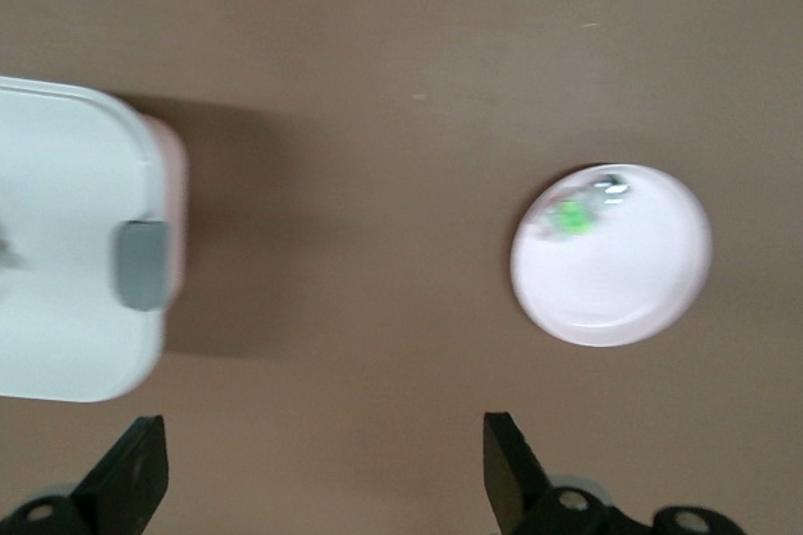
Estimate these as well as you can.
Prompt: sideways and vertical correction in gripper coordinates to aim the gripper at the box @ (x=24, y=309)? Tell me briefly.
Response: Go 9.1 inches left and 1.0 inches down.

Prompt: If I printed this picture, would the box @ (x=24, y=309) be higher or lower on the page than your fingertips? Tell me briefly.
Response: The box @ (x=24, y=309) is higher in the picture.

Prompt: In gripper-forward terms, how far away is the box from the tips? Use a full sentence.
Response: In the pointing direction, the distance still to close between the jaws and the box is 8.9 inches.

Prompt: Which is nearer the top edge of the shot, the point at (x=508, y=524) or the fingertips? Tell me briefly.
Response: The fingertips are closer to the top edge than the point at (x=508, y=524).

